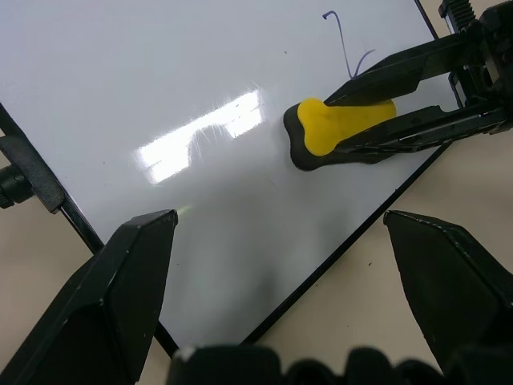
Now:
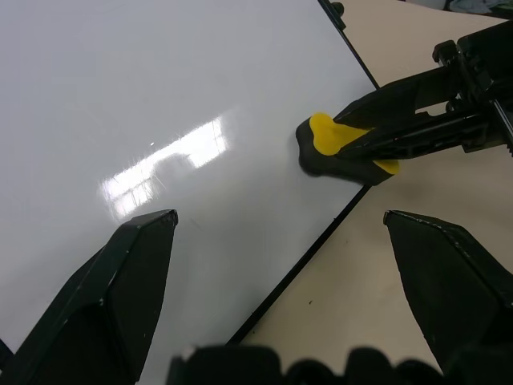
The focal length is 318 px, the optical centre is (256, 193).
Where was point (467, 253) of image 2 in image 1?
on the gripper
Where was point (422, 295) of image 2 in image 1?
on the gripper
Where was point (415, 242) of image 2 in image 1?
on the gripper
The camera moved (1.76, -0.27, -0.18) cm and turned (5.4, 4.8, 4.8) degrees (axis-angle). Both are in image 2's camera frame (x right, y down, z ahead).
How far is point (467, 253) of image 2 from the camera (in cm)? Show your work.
Same point in image 1: it moves with the camera, so can't triangulate
Depth by eye ≈ 6.8 cm
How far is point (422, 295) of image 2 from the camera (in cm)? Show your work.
Same point in image 1: it moves with the camera, so can't triangulate
Depth by eye ≈ 8.3 cm
